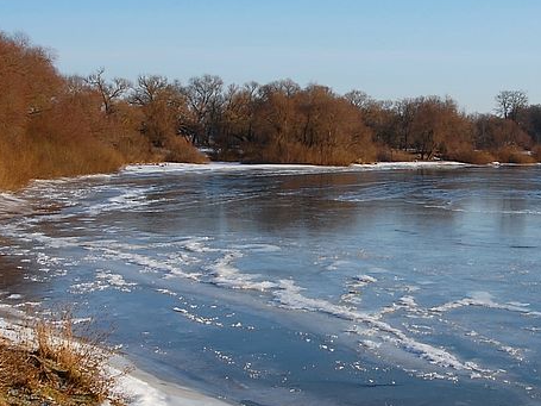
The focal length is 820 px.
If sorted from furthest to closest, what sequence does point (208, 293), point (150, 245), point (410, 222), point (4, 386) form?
point (410, 222), point (150, 245), point (208, 293), point (4, 386)

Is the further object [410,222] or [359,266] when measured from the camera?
[410,222]

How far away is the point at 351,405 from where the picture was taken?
24.8 ft

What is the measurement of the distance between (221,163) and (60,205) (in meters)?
43.6

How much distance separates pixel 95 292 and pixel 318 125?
213 feet

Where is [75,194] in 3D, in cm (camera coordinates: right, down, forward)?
(-864, -33, 3808)

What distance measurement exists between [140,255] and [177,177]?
3675cm

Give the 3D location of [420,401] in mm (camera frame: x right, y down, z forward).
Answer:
(1421, 1892, 7638)

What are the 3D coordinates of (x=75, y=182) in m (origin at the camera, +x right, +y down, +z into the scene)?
(-10.55, -1.06, 46.54)

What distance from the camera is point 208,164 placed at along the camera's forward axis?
7192cm

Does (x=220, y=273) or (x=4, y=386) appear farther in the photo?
(x=220, y=273)

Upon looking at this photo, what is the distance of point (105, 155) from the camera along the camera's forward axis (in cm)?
5667

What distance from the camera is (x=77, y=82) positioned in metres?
78.0

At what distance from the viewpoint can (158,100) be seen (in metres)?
82.3

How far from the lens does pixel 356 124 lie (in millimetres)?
78512

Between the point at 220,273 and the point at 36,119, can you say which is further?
the point at 36,119

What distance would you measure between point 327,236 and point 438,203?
12.4m

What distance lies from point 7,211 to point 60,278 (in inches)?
586

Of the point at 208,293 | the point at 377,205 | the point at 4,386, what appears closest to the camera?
the point at 4,386

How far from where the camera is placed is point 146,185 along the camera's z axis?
152ft

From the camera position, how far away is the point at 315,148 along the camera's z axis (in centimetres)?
7708

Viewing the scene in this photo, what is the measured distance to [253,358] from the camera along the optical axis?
30.4 feet

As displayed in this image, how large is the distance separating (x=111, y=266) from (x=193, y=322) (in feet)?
18.1
